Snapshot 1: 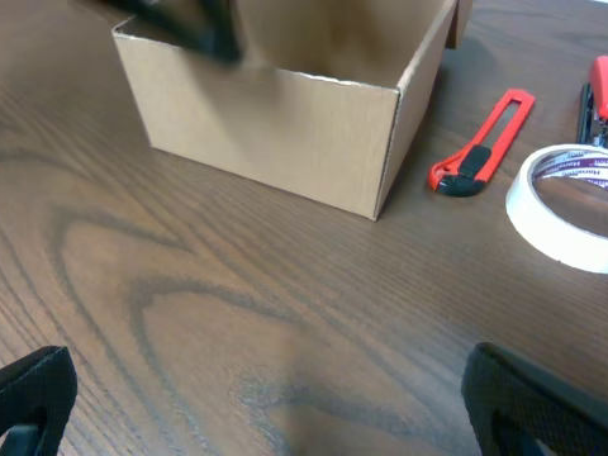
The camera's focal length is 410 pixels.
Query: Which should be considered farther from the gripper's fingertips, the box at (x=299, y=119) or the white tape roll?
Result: The white tape roll
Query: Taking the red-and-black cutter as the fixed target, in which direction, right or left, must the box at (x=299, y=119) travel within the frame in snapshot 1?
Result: Right
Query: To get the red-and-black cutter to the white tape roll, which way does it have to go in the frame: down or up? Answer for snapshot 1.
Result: Down
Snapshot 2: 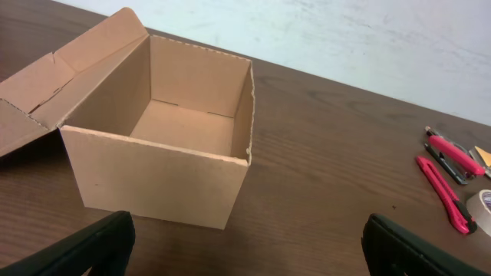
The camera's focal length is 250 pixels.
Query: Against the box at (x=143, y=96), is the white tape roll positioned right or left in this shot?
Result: Right
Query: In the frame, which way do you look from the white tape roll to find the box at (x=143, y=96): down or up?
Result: Up
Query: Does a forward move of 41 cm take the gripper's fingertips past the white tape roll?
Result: Yes
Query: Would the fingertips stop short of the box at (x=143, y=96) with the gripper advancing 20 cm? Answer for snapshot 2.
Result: Yes
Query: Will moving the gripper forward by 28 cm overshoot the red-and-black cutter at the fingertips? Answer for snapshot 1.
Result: Yes
